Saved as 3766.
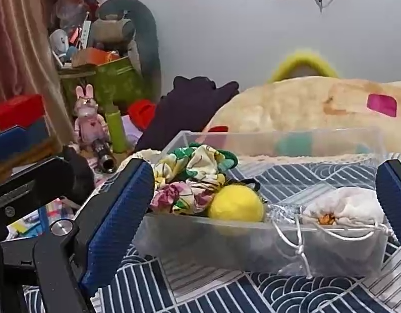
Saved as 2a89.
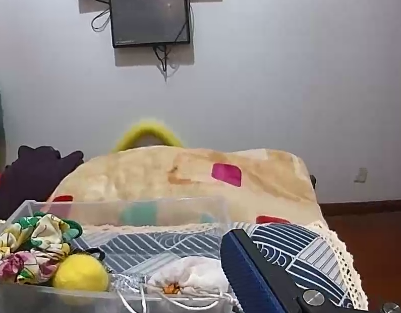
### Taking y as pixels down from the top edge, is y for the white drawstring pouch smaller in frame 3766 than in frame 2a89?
yes

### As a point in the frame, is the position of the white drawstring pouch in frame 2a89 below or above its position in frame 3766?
below

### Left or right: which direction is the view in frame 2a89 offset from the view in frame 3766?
right

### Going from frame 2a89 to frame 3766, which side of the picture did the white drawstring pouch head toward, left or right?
right

